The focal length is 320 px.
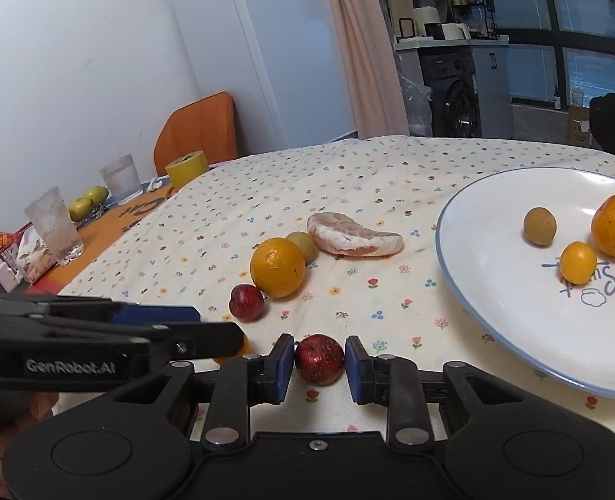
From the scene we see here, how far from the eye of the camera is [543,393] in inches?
4.28

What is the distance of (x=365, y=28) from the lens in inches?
39.51

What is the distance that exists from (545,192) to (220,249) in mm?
290

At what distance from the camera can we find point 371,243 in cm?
22.3

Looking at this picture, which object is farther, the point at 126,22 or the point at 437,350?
the point at 126,22

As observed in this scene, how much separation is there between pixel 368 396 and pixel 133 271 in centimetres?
31.1

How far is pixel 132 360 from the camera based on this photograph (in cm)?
10.0

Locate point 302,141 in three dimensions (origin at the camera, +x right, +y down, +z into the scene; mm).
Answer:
(-20, -369, 1057)

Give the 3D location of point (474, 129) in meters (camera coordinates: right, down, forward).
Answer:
(1.018, -0.755, 1.707)

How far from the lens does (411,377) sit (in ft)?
0.266

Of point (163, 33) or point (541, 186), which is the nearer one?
point (541, 186)

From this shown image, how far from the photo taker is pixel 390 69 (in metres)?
1.106

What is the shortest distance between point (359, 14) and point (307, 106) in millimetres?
443

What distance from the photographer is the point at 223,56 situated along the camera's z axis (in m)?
0.998

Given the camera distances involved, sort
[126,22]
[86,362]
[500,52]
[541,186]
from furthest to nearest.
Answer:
[500,52] → [126,22] → [541,186] → [86,362]

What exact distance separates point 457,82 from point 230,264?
176.7 cm

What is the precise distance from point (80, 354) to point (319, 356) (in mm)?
96

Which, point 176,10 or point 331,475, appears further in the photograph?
point 176,10

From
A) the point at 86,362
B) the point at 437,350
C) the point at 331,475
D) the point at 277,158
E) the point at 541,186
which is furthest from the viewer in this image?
the point at 277,158

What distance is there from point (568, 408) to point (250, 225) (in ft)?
1.014

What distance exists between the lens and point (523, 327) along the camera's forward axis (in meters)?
0.138

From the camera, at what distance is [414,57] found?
1278mm

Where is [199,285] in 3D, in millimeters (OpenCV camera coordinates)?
(-92, 30, 266)
